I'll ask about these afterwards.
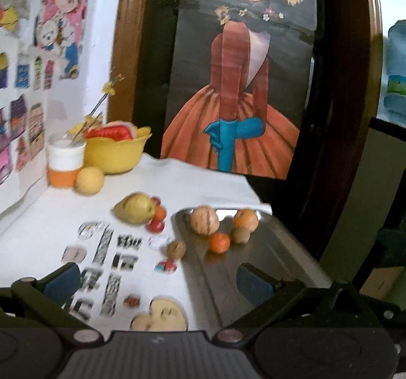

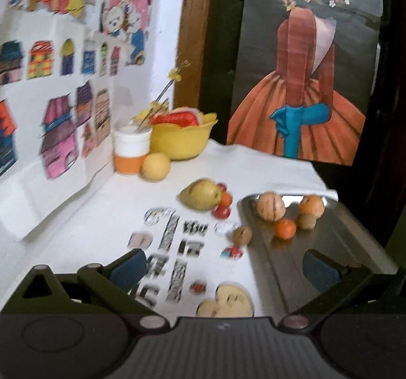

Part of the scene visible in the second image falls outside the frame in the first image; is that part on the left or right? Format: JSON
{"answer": "left"}
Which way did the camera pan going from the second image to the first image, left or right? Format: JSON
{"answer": "right"}
